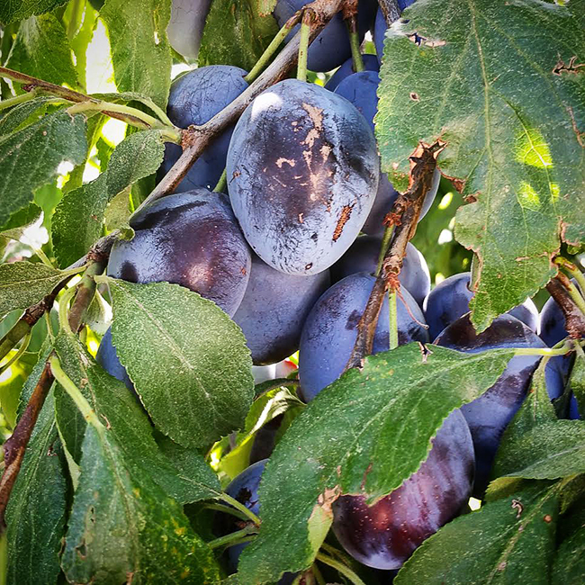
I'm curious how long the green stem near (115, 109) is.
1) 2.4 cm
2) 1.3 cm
1

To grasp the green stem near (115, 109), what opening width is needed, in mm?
2 mm

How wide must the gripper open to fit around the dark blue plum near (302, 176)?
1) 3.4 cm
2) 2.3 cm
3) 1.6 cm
1

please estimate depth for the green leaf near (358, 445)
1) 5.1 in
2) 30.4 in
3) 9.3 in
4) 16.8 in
3

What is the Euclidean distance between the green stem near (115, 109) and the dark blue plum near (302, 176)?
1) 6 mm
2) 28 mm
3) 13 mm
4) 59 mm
4

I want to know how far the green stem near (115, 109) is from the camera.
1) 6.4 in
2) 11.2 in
2

